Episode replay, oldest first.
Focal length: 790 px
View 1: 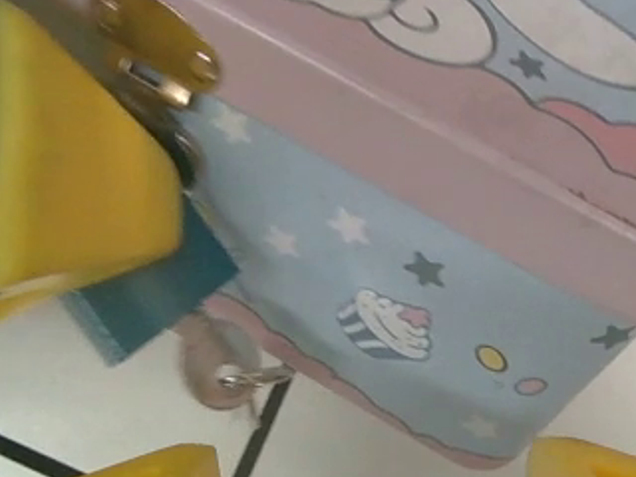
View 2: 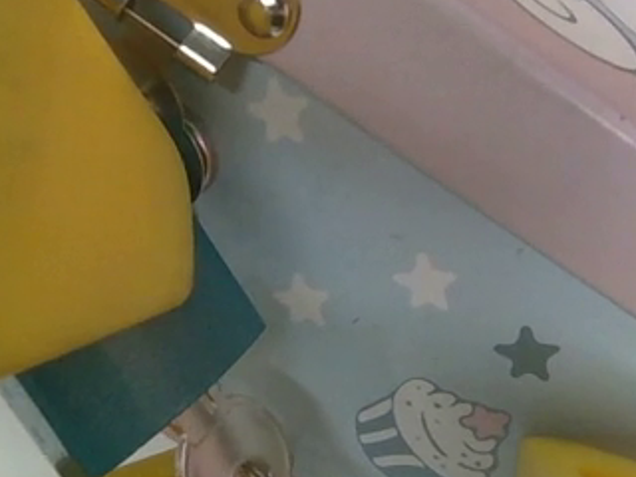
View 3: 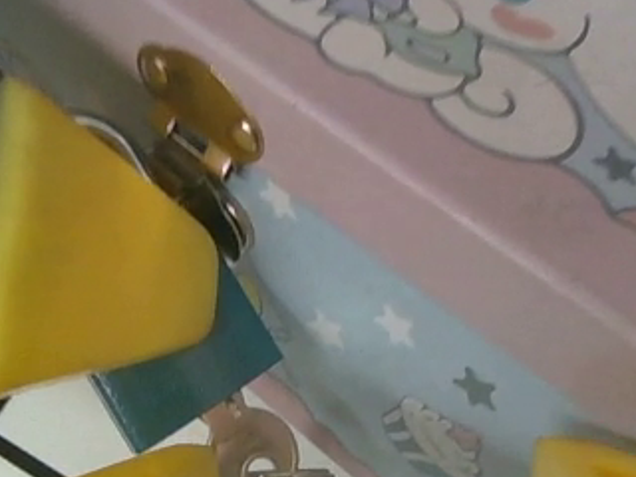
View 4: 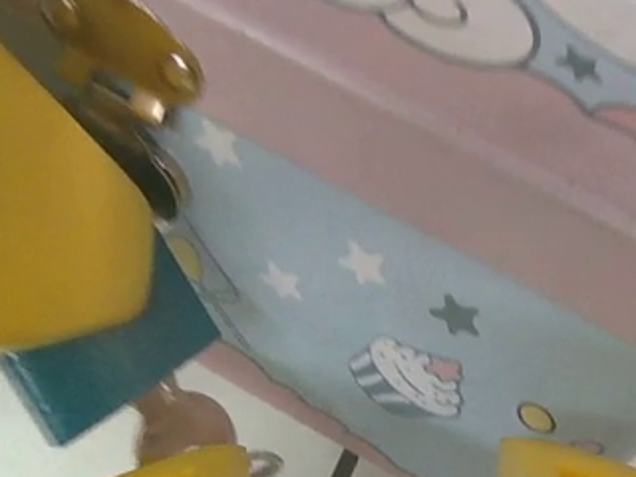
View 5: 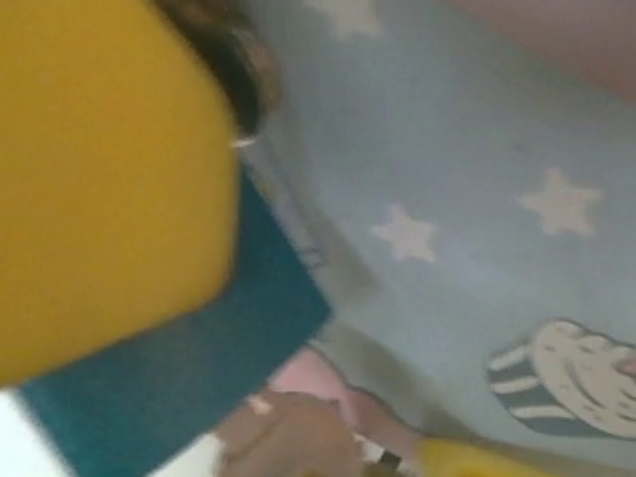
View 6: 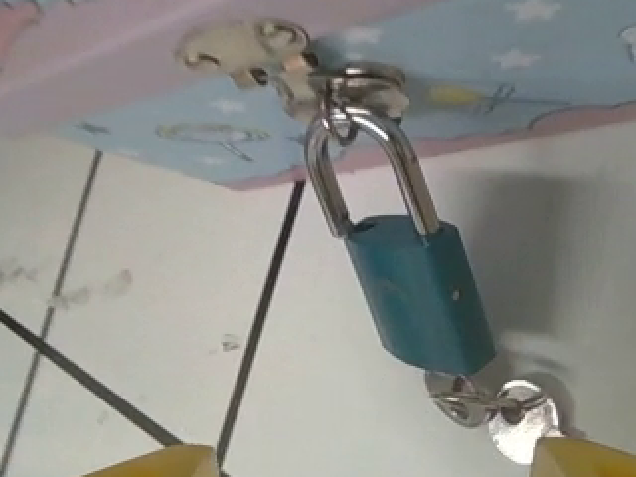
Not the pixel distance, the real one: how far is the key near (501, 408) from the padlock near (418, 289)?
Approximately 31 millimeters
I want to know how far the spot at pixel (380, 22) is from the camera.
Approximately 101 millimeters
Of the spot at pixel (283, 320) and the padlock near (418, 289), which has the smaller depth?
The padlock near (418, 289)
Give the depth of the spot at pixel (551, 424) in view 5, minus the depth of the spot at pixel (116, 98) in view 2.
31 millimeters
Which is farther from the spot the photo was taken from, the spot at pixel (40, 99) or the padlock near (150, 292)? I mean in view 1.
The padlock near (150, 292)
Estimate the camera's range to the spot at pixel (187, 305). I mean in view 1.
Approximately 119 millimeters
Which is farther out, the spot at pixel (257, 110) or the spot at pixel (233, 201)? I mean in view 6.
The spot at pixel (233, 201)
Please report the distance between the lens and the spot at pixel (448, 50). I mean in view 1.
Approximately 112 millimeters
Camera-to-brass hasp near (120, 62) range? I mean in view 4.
Approximately 91 millimeters
